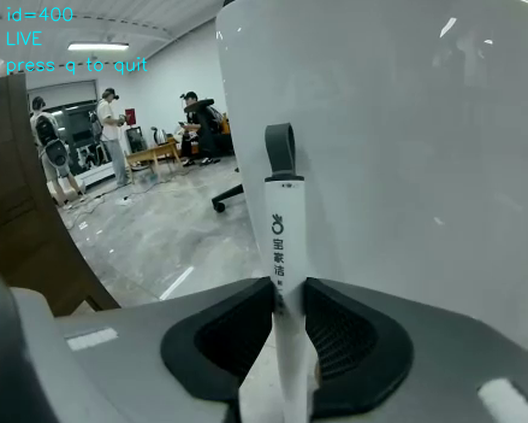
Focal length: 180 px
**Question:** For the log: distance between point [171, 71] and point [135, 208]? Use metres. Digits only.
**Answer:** 3.54

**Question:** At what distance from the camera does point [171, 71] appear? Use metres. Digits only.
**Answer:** 3.14

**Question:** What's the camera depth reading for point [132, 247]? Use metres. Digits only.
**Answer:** 0.91

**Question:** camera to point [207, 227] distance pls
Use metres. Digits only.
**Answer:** 0.96

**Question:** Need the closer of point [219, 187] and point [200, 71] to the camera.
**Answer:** point [219, 187]

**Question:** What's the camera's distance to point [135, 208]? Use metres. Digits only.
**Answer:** 1.45

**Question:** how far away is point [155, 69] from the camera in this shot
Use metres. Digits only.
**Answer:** 3.22

